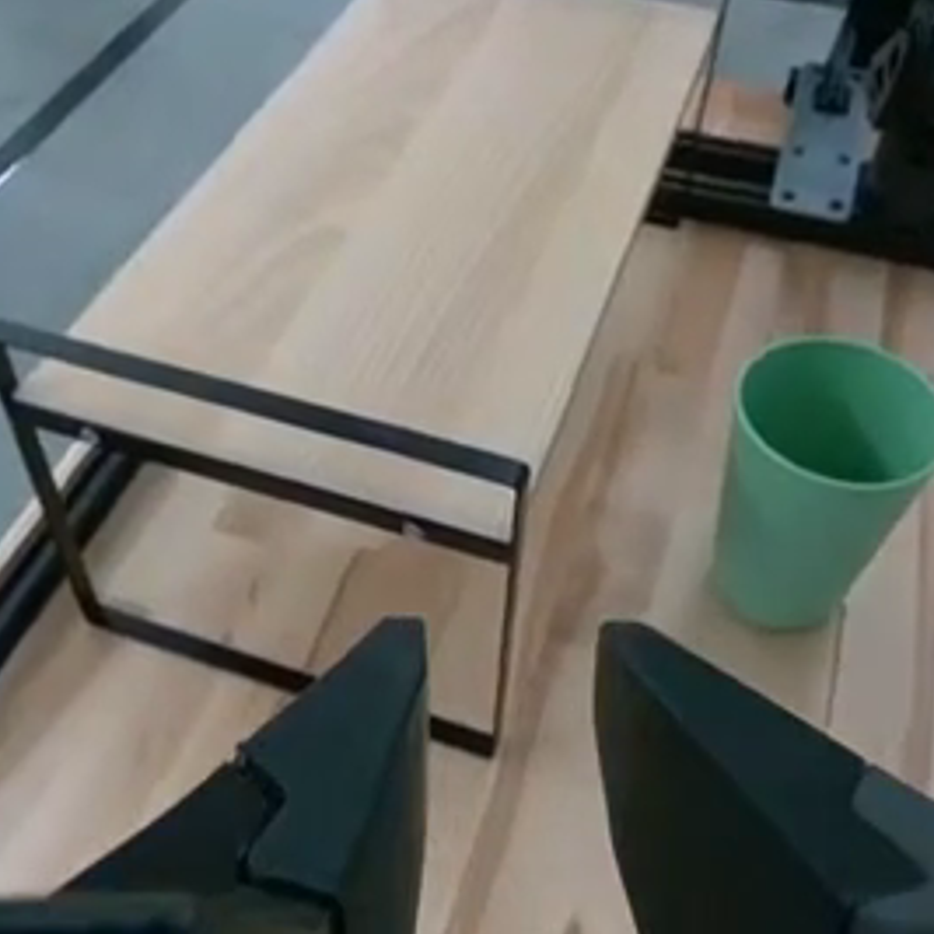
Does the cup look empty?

Yes, the cup looks empty.

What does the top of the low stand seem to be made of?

It seems to be made of light-coloured wood or a wood-look board.

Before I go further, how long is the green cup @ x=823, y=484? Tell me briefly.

Probably 5.2 inches.

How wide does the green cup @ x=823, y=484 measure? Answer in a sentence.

That'd be about 2.9 inches.

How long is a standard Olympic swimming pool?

A standard Olympic swimming pool is 50 metres long.

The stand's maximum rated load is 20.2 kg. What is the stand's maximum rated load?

The stand's maximum rated load is 20.2 kg.

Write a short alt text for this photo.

A robot gripper faces a low stand with a black frame and a green cup on a wooden surface.

